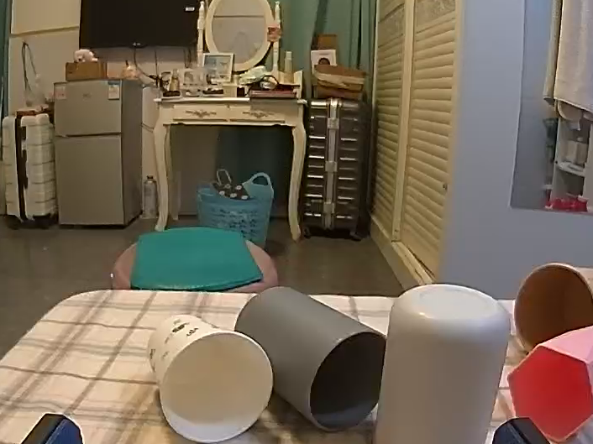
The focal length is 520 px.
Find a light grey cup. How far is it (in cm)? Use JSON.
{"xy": [439, 386], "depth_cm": 25.5}
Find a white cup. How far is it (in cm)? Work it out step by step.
Position in the image: (208, 382)
Edge pixels: (158, 388), (269, 361)
Span in pixels = √((269 - 158)² + (388 - 361)²) = 114 px
Physical span ≈ 6.9 cm
Distance = focal length · physical span / span in pixels = 520 · 6.9 / 114 = 31.5 cm
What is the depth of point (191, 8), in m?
2.591
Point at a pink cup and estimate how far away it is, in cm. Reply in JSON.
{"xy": [561, 382], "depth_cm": 29.7}
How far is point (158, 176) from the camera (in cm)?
262.4
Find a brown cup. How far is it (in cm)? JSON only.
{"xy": [569, 302], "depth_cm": 44.1}
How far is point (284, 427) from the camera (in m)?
0.327
